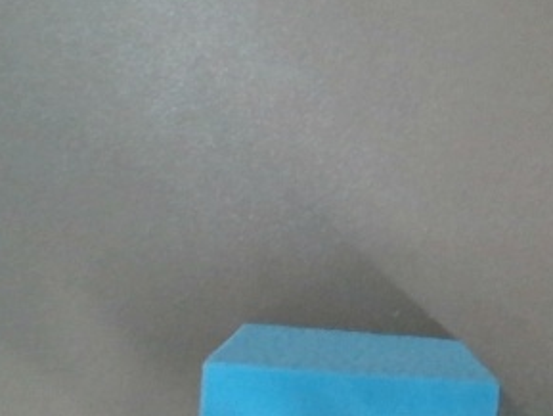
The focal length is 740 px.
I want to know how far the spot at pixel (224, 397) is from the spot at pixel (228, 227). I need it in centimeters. 6.5cm
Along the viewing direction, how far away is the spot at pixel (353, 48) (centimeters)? 20.5cm
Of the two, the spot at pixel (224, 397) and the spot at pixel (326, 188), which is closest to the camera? the spot at pixel (224, 397)
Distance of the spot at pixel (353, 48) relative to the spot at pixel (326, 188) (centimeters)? 3.9cm
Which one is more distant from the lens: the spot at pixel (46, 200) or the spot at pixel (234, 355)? the spot at pixel (46, 200)
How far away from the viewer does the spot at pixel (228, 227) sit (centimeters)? 20.7cm
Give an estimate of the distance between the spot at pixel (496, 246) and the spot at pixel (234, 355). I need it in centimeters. 8.2cm
